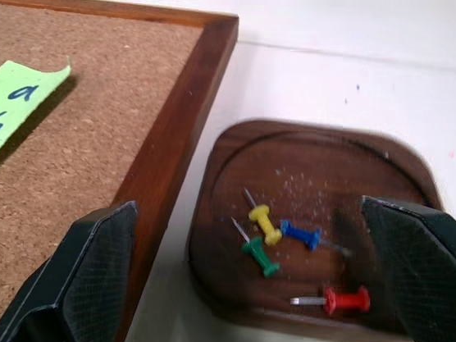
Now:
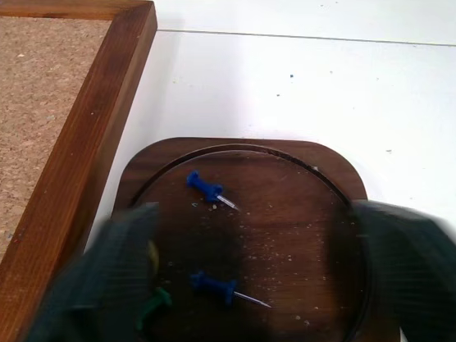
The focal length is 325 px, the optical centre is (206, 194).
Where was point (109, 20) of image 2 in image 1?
[200, 28]
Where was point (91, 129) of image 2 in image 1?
[190, 103]
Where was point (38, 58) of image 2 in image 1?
[141, 50]
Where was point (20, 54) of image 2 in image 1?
[126, 45]
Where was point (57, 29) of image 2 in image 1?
[156, 30]
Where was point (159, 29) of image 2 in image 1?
[239, 40]
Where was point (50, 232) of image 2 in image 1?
[158, 175]
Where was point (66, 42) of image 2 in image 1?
[165, 40]
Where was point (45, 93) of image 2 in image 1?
[148, 75]
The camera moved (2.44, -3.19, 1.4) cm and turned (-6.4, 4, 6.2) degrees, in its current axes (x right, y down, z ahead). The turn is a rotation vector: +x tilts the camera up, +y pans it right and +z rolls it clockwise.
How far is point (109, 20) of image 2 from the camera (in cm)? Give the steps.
In image 1: (200, 28)
Lens distortion: small
Without the rotation = (200, 28) rotated by (6.4, -4, -6.2) degrees = (155, -19)
Parallax in x = 155 − 109 = 46 px
Pixels from centre = 155 − 206 = -51 px
Depth = (focal length × move right − pixels from centre × move ahead) / parallax = (325 × 2.44 − (-51) × 1.4) / 46 = (793 − (-71.4)) / 46 = 864.4 / 46 = 18.8 cm
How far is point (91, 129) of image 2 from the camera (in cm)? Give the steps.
In image 1: (190, 103)
Lens distortion: small
Without the rotation = (190, 103) rotated by (6.4, -4, -6.2) degrees = (154, 65)
Parallax in y = 65 − 129 = -64 px
Pixels from centre = 65 − 194 = -129 px
Depth = (focal length × move down − pixels from centre × move ahead) / parallax = (325 × (-3.19) − (-129) × 1.4) / (-64) = (-1036.75 − (-180.6)) / (-64) = -856.15 / (-64) = 13.4 cm
